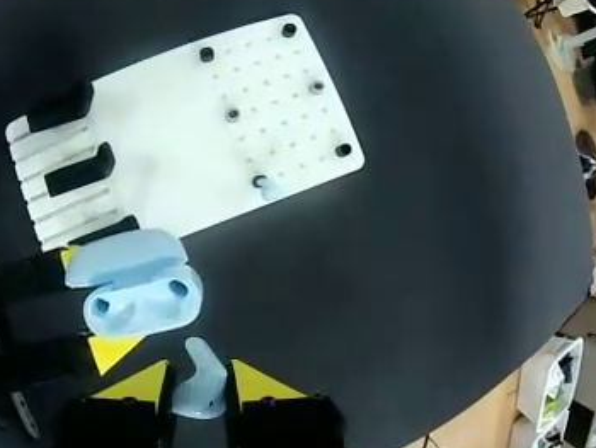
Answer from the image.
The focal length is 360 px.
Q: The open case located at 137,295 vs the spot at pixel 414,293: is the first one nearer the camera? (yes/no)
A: Yes.
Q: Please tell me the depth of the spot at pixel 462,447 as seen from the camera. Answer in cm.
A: Approx. 124.0 centimetres.
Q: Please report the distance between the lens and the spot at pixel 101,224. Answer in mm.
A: Approx. 268 millimetres.
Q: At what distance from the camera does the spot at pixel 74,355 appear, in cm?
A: Approx. 13.5 centimetres.
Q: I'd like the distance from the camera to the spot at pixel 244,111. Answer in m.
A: Approx. 0.295 metres.
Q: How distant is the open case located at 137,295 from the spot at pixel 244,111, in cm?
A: Approx. 20.8 centimetres.
